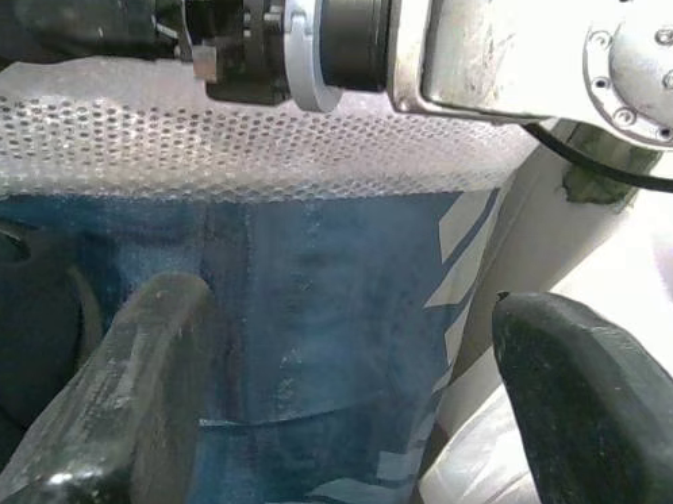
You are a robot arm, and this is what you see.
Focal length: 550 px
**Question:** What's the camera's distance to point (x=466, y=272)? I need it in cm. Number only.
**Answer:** 49.7

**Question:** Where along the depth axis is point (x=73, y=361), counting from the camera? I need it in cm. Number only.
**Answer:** 23.9

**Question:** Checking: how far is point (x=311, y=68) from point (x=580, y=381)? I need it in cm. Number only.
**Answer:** 13.0

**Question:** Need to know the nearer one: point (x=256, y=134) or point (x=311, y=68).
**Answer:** point (x=311, y=68)

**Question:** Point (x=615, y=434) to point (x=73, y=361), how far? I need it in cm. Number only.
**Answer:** 23.3

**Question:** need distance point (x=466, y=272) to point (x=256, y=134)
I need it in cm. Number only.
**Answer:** 24.9

